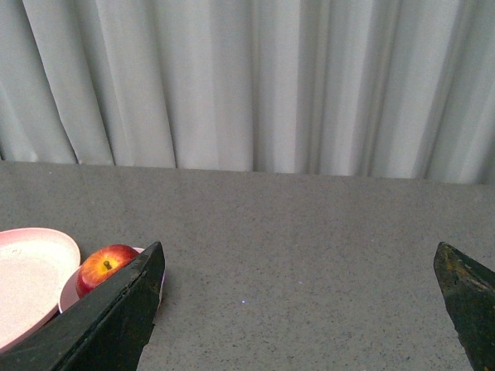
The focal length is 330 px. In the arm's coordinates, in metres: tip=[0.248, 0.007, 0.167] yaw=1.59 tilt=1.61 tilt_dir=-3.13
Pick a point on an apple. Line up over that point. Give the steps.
Apple: at (104, 267)
Spot straight below the gripper: below the image
Error right in the image ≈ -0.191 m
Error up in the image ≈ 0.197 m
Image right, in the arm's axes = (cos(yaw), sin(yaw)) = (cos(1.59), sin(1.59)) = (-0.019, 1.000)
Image up, in the arm's axes = (-sin(yaw), cos(yaw)) = (-1.000, -0.019)
Move = error right × image right + error up × image up = -0.191 × (-0.019, 1.000) + 0.197 × (-1.000, -0.019) = (-0.193, -0.195) m
Goal = tip + move = (0.248, 0.007) + (-0.193, -0.195) = (0.055, -0.188) m
Length of the move = √((-0.193)² + (-0.195)²) = 0.274 m
Lined up before moving (within 0.02 m)? 0.274 ≥ 0.02, so no
